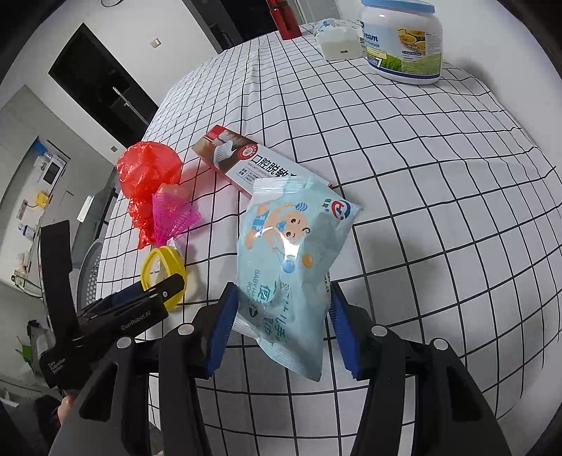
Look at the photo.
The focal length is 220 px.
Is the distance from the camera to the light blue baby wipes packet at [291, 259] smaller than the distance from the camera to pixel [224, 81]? yes
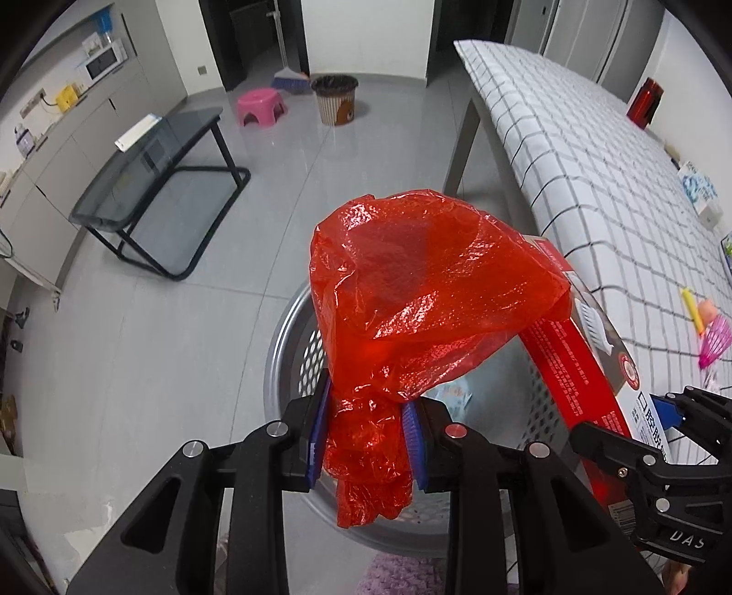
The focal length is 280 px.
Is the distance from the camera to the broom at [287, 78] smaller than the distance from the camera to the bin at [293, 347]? no
